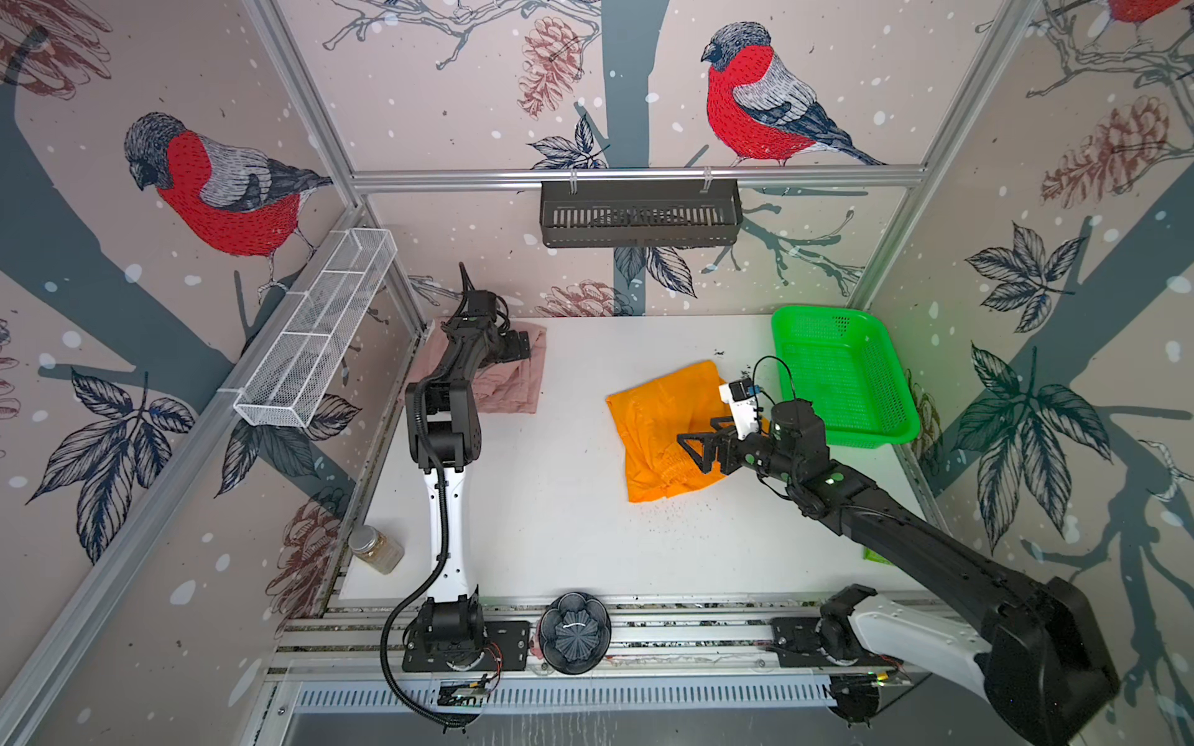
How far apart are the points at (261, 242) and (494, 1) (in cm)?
55.4
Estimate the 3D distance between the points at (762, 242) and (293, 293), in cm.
98.3
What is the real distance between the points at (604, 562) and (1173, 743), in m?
0.757
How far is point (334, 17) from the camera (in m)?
0.749
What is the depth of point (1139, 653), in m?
0.580
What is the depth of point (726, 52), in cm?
80.6
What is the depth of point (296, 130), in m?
0.829
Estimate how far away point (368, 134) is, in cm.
89.3
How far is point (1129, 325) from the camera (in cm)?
57.3
